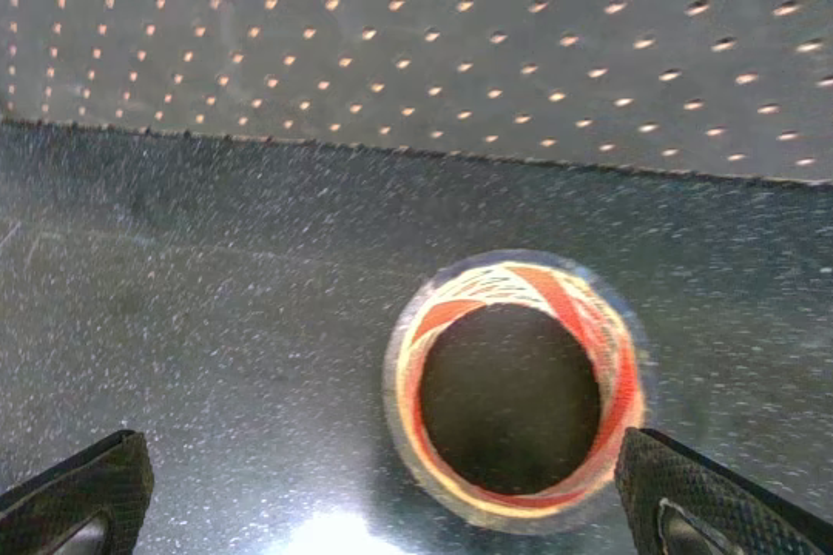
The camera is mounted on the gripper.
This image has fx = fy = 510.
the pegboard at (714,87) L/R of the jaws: right
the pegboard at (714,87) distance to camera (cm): 19.0
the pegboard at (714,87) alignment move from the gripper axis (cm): 12.2 right and 4.9 up
